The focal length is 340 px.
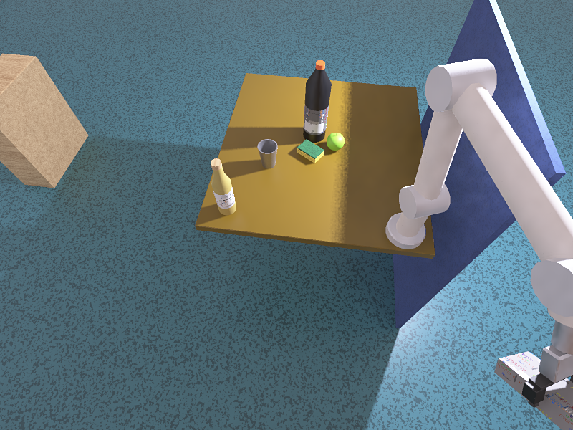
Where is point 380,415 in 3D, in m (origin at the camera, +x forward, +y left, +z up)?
(1.500, -0.419, -0.890)

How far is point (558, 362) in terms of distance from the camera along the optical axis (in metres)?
0.584

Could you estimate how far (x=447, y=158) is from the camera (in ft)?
2.643

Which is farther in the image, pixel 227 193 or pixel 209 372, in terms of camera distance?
pixel 209 372

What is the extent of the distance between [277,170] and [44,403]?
58.77 inches

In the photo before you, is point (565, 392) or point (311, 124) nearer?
point (565, 392)

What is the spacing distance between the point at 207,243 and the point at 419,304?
118.1 cm

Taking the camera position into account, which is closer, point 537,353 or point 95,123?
point 537,353

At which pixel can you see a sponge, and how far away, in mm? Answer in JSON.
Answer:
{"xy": [310, 150], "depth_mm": 1262}

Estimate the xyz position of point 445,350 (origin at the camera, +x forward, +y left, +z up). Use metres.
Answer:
(1.649, -0.776, -0.660)

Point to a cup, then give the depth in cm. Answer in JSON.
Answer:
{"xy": [267, 147], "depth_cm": 123.4}

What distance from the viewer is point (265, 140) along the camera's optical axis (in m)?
1.208

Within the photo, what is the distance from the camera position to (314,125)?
1.253 meters

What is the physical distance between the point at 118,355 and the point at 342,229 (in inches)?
50.97

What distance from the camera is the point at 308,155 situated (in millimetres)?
1260

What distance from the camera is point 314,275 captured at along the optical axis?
1.861m

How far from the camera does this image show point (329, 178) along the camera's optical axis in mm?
1226

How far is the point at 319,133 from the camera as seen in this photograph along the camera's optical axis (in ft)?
4.232

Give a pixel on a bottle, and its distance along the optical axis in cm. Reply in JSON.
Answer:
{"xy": [223, 189], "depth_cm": 102.4}

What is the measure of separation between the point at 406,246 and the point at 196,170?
5.286 ft
